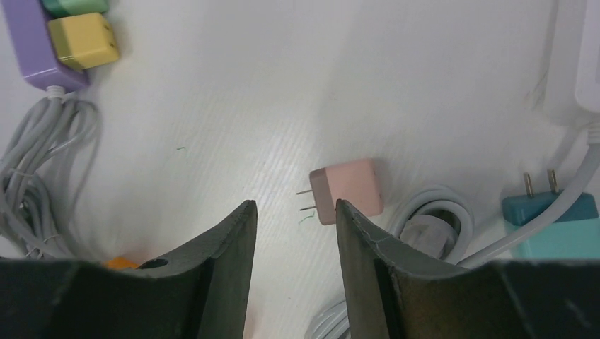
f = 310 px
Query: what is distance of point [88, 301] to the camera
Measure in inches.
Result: Approximately 1.4 inches.
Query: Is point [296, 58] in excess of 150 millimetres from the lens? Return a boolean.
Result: true
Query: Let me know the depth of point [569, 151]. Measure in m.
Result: Depth: 0.192 metres.
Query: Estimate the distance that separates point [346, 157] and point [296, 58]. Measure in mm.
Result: About 90 millimetres.
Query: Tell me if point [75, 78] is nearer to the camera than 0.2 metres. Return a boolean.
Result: false
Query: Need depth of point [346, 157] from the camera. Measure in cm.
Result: The depth is 23.8 centimetres.
